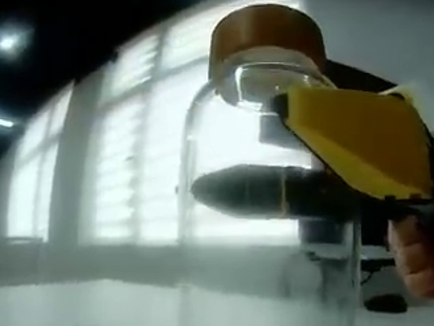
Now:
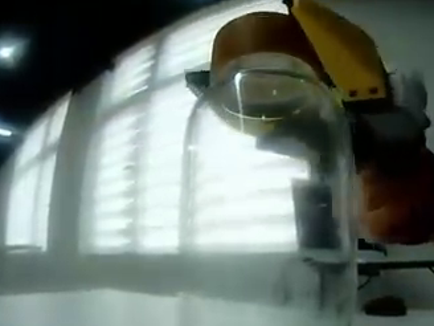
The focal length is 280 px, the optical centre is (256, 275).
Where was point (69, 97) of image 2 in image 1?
[71, 87]
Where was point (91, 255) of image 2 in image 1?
[92, 246]
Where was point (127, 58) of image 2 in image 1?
[130, 49]
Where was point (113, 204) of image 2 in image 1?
[113, 196]
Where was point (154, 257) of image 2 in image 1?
[154, 249]
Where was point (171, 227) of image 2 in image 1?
[171, 219]
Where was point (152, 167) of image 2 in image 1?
[154, 159]
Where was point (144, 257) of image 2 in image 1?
[145, 249]
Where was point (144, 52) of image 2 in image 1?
[148, 42]
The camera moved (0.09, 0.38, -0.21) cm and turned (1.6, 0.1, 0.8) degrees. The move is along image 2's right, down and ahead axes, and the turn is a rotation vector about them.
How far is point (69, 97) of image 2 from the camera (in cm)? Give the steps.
Match in image 1: (71, 87)
Lens distortion: too large to triangulate
Depth ≈ 213.0 cm
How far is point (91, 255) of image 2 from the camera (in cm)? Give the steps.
Match in image 1: (92, 246)
Lens distortion: too large to triangulate
Depth ≈ 171.9 cm
